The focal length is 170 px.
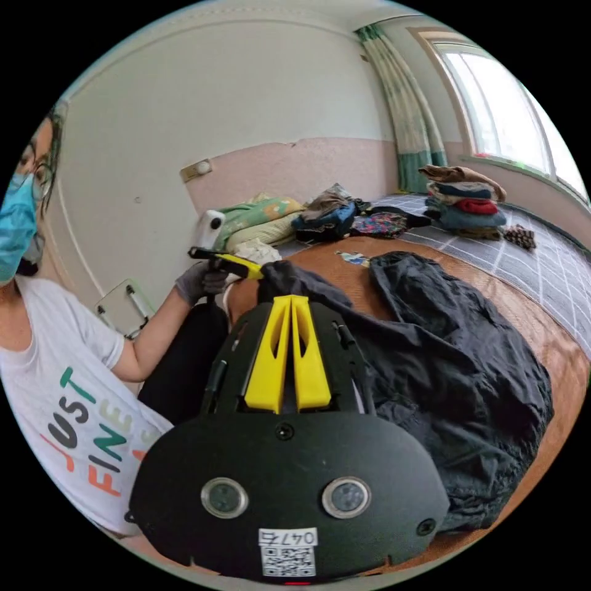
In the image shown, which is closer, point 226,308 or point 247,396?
point 247,396

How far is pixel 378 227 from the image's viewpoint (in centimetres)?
81.6

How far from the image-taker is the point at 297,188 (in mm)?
1330

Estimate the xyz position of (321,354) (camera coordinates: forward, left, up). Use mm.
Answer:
(78, -11, -25)

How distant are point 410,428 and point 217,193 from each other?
1.559 m

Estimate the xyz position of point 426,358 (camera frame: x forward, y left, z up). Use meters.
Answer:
(0.228, -0.213, -0.095)

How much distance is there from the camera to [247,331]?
8.9 cm

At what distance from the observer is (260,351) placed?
0.257ft

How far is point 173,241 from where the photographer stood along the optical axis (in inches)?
43.18

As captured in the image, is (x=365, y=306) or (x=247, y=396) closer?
(x=247, y=396)

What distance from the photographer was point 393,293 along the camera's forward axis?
40.9 centimetres

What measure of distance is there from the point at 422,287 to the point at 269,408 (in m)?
0.439

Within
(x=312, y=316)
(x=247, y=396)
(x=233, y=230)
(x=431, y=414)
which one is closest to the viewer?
(x=247, y=396)

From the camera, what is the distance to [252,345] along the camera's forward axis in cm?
8.1

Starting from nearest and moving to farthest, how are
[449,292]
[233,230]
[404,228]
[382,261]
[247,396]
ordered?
1. [247,396]
2. [449,292]
3. [382,261]
4. [404,228]
5. [233,230]

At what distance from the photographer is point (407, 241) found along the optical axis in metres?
0.664

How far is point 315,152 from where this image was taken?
1225 millimetres

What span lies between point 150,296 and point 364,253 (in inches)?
64.57

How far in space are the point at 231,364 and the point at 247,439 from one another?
0.116 ft

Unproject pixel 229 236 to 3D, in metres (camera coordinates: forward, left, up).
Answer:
(1.003, 0.428, 0.404)

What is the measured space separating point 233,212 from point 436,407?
1.339 meters

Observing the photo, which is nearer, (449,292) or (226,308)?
(449,292)

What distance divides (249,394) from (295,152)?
1.705m
